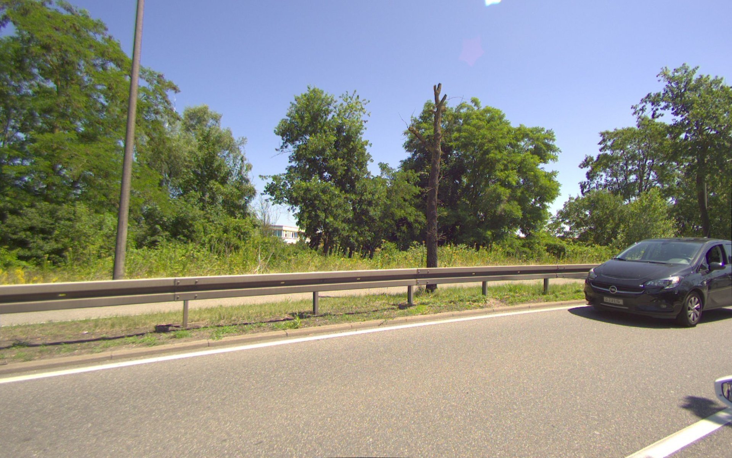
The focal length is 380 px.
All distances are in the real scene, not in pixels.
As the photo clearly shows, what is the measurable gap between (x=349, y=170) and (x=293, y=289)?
633 inches

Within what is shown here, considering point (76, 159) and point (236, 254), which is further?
point (76, 159)

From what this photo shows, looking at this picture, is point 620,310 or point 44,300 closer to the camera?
point 44,300

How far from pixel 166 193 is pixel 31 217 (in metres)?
9.30

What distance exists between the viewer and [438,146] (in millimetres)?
8629

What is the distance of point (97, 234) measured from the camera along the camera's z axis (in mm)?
13642

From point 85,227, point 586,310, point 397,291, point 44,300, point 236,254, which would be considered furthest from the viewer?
point 85,227

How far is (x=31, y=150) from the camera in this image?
593 inches

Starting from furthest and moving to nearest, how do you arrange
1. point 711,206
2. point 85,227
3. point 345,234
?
1. point 711,206
2. point 345,234
3. point 85,227

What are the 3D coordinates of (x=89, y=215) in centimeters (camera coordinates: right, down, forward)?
(-1121, -62, 1505)

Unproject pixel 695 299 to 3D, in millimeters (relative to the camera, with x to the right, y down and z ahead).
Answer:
(5772, 1147, 6635)

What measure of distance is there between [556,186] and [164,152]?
1030 inches

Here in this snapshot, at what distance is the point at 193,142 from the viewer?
2404cm

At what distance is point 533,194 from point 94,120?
24.6 meters

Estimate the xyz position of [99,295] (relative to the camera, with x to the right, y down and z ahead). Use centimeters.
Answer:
(-329, 75, 458)

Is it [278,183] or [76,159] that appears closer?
[76,159]

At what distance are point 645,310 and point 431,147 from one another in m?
5.32

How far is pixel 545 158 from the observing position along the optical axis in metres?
26.8

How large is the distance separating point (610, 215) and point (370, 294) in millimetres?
30538

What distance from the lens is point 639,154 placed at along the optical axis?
3560cm

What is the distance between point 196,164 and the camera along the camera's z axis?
71.3 feet

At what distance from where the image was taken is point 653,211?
893 inches

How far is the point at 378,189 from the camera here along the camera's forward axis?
2270 centimetres
